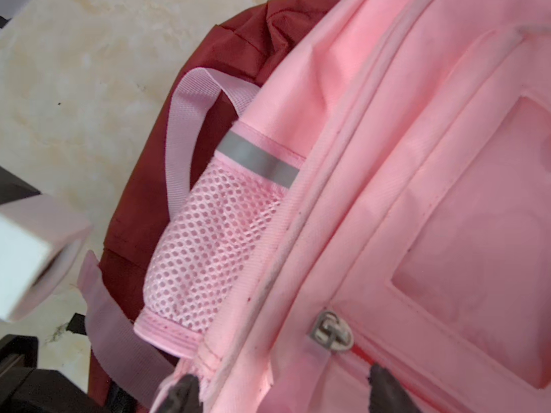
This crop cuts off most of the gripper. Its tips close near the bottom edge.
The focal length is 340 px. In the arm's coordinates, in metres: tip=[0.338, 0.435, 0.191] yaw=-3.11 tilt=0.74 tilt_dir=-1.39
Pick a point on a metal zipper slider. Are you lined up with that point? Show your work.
Metal zipper slider: pixel (331, 331)
Going straight down, the gripper lands at: (289, 387)
Error right in the picture: about 0.012 m
Error up in the picture: about 0.015 m
Picture right, in the arm's axes = (cos(yaw), sin(yaw)) = (cos(-3.11), sin(-3.11)) = (-1.000, -0.032)
Picture up, in the arm's axes = (-sin(yaw), cos(yaw)) = (0.032, -1.000)
Move = error right * picture right + error up * picture up = 0.012 * (-1.000, -0.032) + 0.015 * (0.032, -1.000) = (-0.012, -0.015) m
Target = tip + move = (0.338, 0.435) + (-0.012, -0.015) = (0.326, 0.420) m
Length of the move = sqrt((-0.012)^2 + (-0.015)^2) = 0.019 m
Lined up (within 0.02 m)? 0.019 < 0.02, so yes
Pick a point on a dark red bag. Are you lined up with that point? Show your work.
Dark red bag: pixel (142, 191)
Going straight down, the gripper lands at: (289, 387)
Error right in the picture: about -0.117 m
Error up in the picture: about 0.090 m
Picture right, in the arm's axes = (cos(yaw), sin(yaw)) = (cos(-3.11), sin(-3.11)) = (-1.000, -0.032)
Picture up, in the arm's axes = (-sin(yaw), cos(yaw)) = (0.032, -1.000)
Move = error right * picture right + error up * picture up = -0.117 * (-1.000, -0.032) + 0.090 * (0.032, -1.000) = (0.120, -0.086) m
Target = tip + move = (0.338, 0.435) + (0.120, -0.086) = (0.458, 0.349) m
Length of the move = sqrt(0.120^2 + (-0.086)^2) = 0.148 m
Lined up (within 0.02 m)? 0.148 >= 0.02, so no
